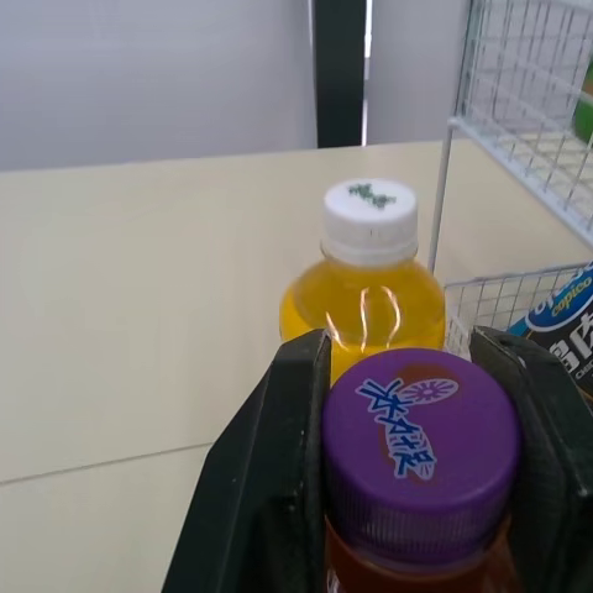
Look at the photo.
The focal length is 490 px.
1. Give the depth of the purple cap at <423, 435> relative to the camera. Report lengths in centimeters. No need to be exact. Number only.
7
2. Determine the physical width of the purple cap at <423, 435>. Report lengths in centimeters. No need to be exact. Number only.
3
